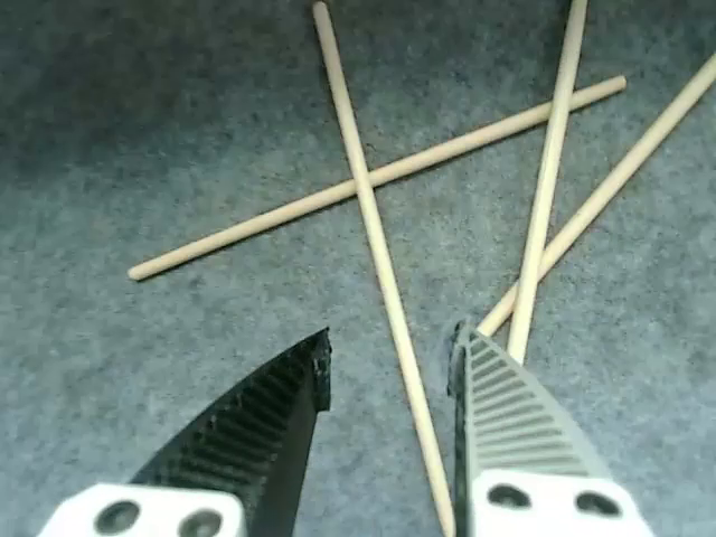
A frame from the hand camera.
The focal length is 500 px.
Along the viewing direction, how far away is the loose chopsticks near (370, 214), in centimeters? About 18.0 cm.
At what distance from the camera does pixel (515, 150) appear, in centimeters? About 17.3 cm.
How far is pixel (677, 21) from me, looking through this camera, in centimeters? About 16.8 cm.
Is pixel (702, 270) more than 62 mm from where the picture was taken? Yes.
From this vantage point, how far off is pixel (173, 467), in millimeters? About 85 mm.
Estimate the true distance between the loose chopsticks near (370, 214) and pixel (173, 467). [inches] About 4.5 in.
